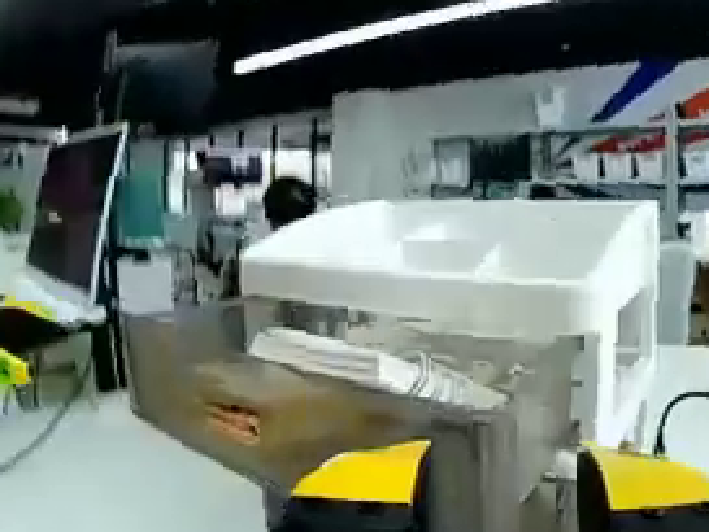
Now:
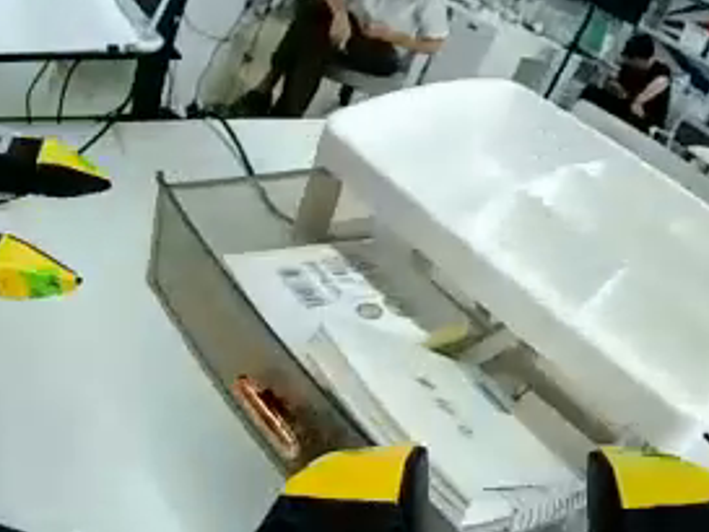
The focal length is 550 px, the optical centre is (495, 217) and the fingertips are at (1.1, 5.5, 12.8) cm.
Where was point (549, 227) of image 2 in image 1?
[443, 247]
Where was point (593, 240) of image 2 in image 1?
[478, 242]
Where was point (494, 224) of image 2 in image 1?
[399, 259]
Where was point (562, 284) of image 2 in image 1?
[460, 267]
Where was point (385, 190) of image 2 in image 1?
[304, 274]
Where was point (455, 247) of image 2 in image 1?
[373, 280]
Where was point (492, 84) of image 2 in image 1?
[370, 205]
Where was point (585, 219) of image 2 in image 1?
[469, 236]
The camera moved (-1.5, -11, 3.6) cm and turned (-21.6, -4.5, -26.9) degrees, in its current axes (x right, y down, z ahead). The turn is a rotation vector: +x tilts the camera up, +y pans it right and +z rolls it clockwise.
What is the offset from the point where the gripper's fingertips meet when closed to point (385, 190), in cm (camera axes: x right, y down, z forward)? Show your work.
Same point in image 1: (304, 274)
Lens distortion: small
With the camera's turn undone = (304, 274) rotated by (21.6, 4.5, 26.9) degrees = (384, -17)
Disparity in y = -17 − 190 = -207 px
Pixels from centre = -17 − 217 = -234 px
Depth = (focal length × move down − pixels from centre × move ahead) ÷ disparity = (550 × (-11) − (-234) × 3.6) ÷ (-207) = (-6050 − (-842.4)) ÷ (-207) = -5207.6 ÷ (-207) = 25.2 cm
Right of the camera = (x − centre x) × depth ÷ focal length = (385 − 495) × 25.2 ÷ 550 = -5.0 cm
Down from the camera = (y − centre y) × depth ÷ focal length = (190 − 217) × 25.2 ÷ 550 = -1.2 cm
Offset = (right, down, depth) − fingertips = (-5.0, -1.2, 25.2) − (1.1, 5.5, 12.8) = (-6.1, -6.7, 12.4) cm
Between the fingers? no
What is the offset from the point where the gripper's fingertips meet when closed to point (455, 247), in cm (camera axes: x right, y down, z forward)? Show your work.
Same point in image 1: (373, 280)
Lens distortion: small
With the camera's turn undone = (373, 280) rotated by (21.6, 4.5, 26.9) degrees = (446, 22)
Disparity in y = 22 − 247 = -225 px
Pixels from centre = 22 − 217 = -195 px
Depth = (focal length × move down − pixels from centre × move ahead) ÷ disparity = (550 × (-11) − (-195) × 3.6) ÷ (-225) = (-6050 − (-702)) ÷ (-225) = -5348 ÷ (-225) = 23.8 cm
Right of the camera = (x − centre x) × depth ÷ focal length = (455 − 495) × 23.8 ÷ 550 = -1.7 cm
Down from the camera = (y − centre y) × depth ÷ focal length = (247 − 217) × 23.8 ÷ 550 = 1.3 cm
Offset = (right, down, depth) − fingertips = (-1.7, 1.3, 23.8) − (1.1, 5.5, 12.8) = (-2.8, -4.2, 11.0) cm
Between the fingers? no
